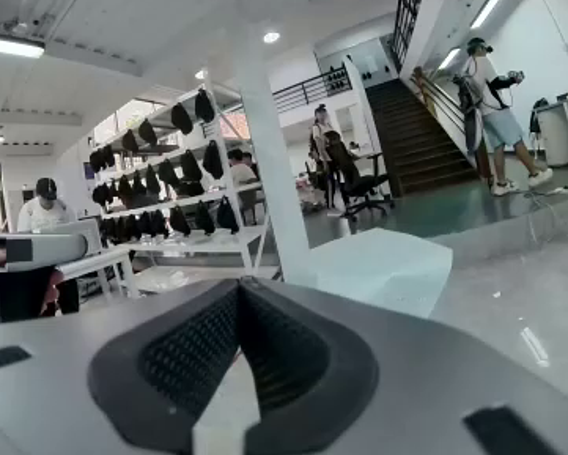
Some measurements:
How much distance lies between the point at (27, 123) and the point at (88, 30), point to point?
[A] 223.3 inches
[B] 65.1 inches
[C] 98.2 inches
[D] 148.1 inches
C
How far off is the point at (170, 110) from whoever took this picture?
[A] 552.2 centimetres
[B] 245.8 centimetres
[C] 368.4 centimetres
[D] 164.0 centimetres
D
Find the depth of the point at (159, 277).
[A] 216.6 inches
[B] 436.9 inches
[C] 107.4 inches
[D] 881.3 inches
C
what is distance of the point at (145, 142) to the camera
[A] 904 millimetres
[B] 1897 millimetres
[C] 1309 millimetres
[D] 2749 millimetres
B
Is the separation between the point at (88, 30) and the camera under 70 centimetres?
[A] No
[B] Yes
A
